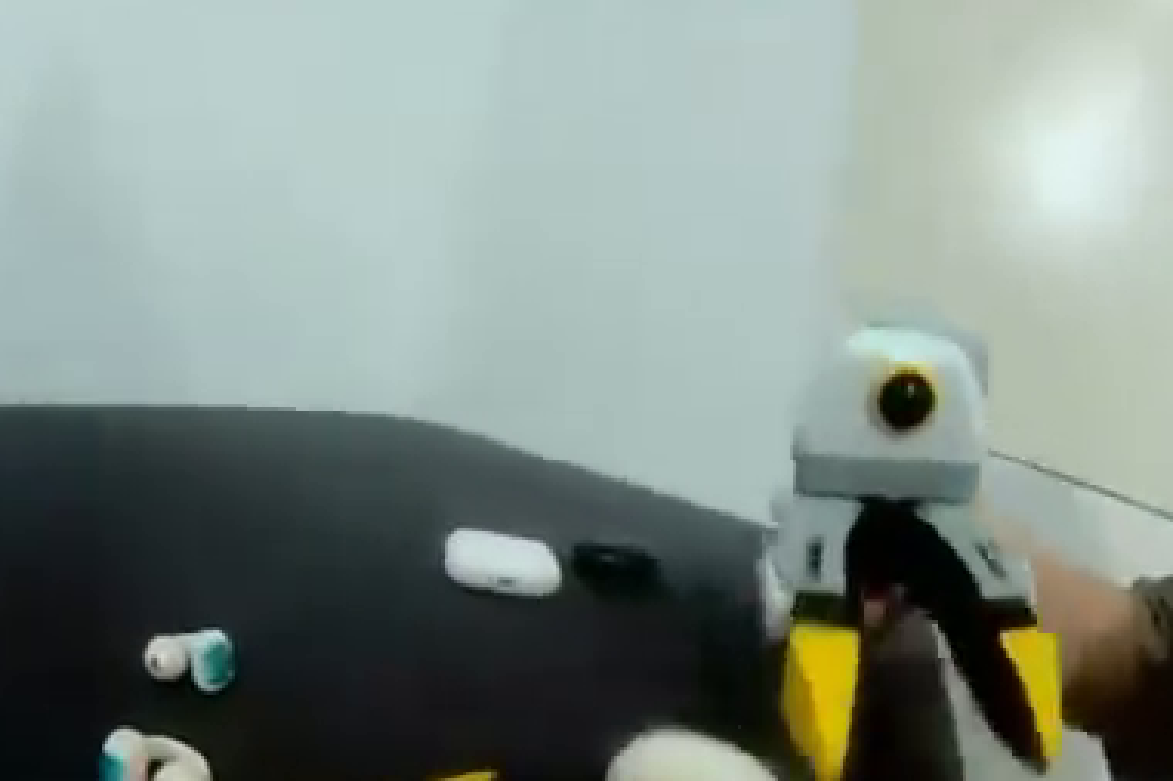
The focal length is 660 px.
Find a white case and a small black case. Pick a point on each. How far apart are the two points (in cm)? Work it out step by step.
White case: pixel (501, 560), depth ~ 32.0 cm
Small black case: pixel (615, 563), depth ~ 38.9 cm
Gap in the image plane ~ 6.2 cm
Depth gap = 38.9 - 32.0 = 6.9 cm
Distance = sqrt(gap in the image plane**2 + depth gap**2) = sqrt(6.2**2 + 6.9**2) = 9.3 cm
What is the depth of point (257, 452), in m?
0.475
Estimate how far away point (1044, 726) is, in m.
0.130
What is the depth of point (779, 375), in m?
0.694
